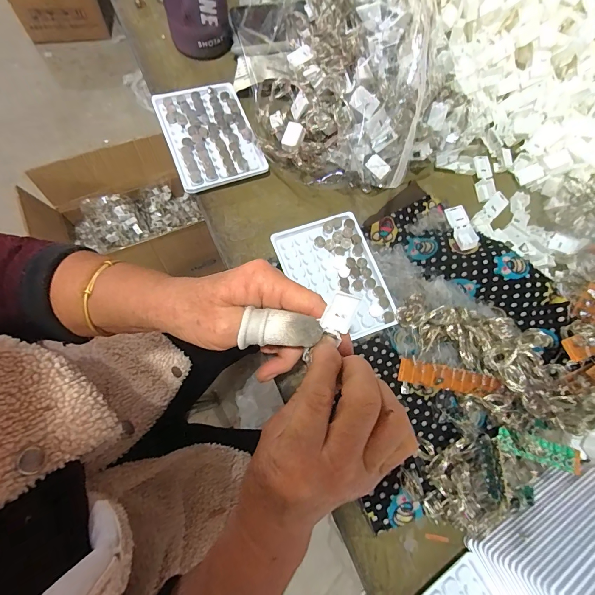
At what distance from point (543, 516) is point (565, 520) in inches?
0.64

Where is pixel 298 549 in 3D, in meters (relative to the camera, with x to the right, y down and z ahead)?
(0.001, 0.165, 0.221)

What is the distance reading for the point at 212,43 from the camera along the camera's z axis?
406 mm

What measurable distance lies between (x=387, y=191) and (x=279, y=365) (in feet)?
0.85

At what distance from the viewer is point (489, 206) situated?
40.3cm

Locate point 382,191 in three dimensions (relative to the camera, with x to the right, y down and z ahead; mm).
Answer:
(100, -125, 395)

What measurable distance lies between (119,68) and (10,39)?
383mm

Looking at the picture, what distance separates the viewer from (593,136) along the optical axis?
40.6 cm

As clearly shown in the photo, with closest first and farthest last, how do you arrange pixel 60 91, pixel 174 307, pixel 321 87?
1. pixel 174 307
2. pixel 321 87
3. pixel 60 91

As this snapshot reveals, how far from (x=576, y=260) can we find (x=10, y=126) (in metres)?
1.57

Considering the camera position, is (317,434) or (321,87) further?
(321,87)

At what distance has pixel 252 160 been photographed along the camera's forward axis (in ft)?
1.22

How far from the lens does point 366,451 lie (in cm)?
18.5

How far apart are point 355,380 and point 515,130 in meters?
0.43

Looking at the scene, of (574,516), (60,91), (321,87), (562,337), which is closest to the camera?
(574,516)

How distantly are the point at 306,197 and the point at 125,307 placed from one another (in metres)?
0.23

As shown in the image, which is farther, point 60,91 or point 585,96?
point 60,91

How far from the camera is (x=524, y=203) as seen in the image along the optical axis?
1.360 ft

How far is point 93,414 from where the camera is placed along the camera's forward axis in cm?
24.9

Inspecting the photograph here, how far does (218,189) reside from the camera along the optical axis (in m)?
0.37

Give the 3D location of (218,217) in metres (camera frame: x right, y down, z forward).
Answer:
(-0.084, -0.085, 0.360)

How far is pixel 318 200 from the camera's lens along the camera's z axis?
38.5 centimetres

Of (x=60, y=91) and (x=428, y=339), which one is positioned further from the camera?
(x=60, y=91)
